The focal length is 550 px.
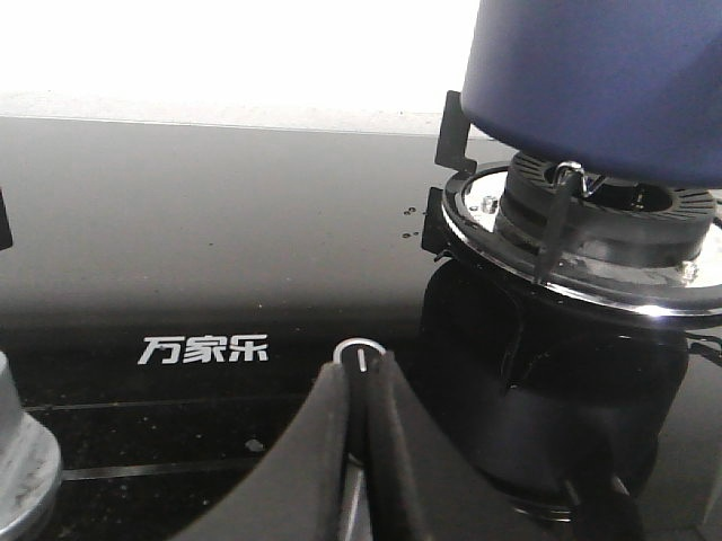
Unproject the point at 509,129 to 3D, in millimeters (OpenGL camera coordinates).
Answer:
(67, 54, -253)

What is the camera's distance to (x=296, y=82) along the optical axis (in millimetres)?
525

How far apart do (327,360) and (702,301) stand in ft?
0.561

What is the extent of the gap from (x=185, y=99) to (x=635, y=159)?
15.20 inches

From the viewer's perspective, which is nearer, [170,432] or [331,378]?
[331,378]

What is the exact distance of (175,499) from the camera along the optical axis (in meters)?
0.154

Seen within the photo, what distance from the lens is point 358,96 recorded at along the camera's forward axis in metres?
0.540

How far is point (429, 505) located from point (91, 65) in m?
0.531

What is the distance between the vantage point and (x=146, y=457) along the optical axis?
16.7 cm

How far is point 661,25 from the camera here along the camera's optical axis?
0.658ft

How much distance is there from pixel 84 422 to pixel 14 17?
0.429 m

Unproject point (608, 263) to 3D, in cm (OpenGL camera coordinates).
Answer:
(11.6, -0.7, -26.3)

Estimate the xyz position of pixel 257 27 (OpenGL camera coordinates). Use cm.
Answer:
(-9.3, 19.6, -49.8)

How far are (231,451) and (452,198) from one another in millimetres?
192

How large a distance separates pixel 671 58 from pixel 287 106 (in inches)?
14.12

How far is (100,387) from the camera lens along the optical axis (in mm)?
194

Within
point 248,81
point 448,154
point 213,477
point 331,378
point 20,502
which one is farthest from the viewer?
point 248,81

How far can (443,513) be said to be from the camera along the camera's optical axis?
0.191 feet

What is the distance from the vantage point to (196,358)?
0.212 meters

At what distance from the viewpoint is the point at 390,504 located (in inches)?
2.74

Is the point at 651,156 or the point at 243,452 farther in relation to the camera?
the point at 651,156

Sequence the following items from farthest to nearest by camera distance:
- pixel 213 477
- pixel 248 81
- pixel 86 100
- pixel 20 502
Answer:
pixel 248 81 → pixel 86 100 → pixel 213 477 → pixel 20 502

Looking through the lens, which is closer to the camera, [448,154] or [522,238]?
[522,238]
